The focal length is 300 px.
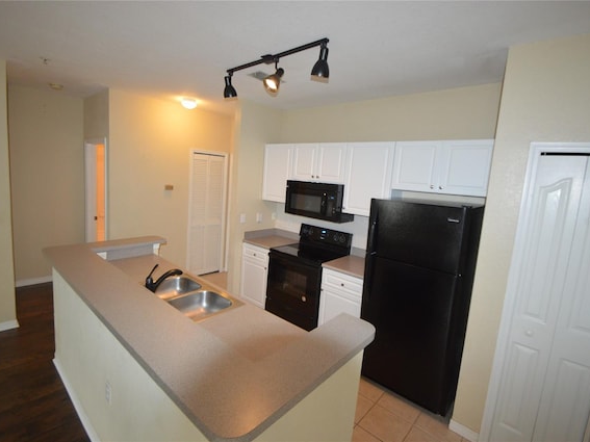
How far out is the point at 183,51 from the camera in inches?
87.3

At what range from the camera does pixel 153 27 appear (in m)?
1.87

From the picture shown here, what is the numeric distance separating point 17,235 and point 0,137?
1.76 metres

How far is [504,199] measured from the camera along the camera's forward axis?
1966 mm

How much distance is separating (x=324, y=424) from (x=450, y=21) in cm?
204

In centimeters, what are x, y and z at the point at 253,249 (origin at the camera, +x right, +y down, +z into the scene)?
(-52, 35, 374)

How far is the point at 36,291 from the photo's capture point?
395 centimetres

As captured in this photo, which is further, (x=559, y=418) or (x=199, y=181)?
(x=199, y=181)

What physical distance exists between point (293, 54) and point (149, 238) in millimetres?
2067

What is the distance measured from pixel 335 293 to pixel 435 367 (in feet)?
3.31

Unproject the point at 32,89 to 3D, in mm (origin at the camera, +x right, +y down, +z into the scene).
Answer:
(-3352, -1675, 3792)

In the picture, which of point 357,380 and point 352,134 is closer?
point 357,380

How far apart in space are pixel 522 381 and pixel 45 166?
5.55 meters

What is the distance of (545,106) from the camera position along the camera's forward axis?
70.7 inches

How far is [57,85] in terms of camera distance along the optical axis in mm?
3475

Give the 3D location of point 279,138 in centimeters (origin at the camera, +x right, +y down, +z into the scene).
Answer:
(-22, -112, 413)

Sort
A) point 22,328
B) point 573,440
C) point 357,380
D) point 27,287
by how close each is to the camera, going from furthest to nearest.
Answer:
point 27,287 → point 22,328 → point 573,440 → point 357,380

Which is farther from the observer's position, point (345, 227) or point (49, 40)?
point (345, 227)

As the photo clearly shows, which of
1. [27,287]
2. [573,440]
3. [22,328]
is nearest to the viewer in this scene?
[573,440]

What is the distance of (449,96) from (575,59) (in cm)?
113

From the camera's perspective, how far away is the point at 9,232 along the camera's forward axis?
2.95 metres

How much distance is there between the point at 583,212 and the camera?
175 centimetres

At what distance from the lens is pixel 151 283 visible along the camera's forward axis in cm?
203
